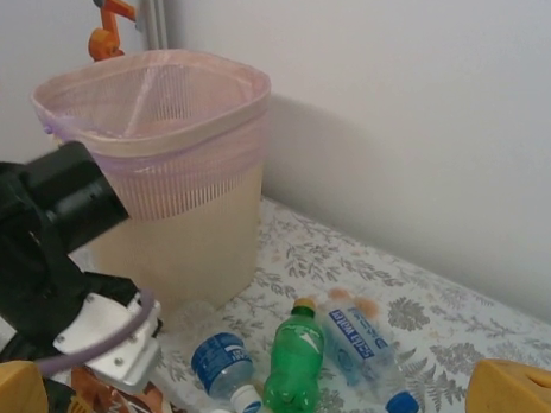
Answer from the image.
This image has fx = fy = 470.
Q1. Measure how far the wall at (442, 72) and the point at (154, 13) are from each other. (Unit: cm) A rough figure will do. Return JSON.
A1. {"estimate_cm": 52}

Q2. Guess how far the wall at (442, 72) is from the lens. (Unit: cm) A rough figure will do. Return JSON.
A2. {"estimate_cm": 64}

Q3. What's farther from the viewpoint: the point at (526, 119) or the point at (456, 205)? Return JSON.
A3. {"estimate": "point at (456, 205)"}

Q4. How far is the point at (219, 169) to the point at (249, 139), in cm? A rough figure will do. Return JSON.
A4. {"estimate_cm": 5}

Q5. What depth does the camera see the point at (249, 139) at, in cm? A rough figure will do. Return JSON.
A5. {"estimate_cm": 54}

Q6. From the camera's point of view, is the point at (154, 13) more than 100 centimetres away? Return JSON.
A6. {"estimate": false}

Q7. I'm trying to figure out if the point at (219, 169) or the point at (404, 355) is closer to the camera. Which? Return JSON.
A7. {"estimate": "point at (219, 169)"}

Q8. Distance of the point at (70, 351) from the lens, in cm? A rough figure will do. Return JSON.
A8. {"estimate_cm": 34}

